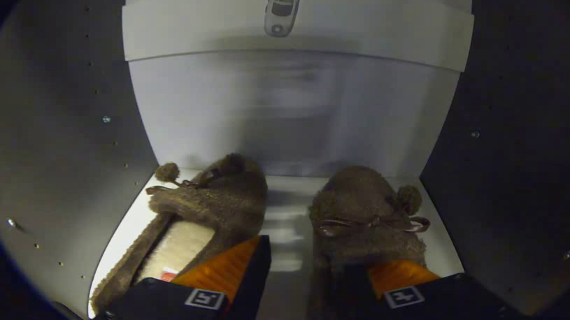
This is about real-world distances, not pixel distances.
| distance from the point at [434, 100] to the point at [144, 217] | 34.1 cm. |
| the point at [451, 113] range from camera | 19.3 cm. |
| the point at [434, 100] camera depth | 19.3 cm. |
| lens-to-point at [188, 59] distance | 18.5 cm. |
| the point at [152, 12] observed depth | 14.8 cm. |
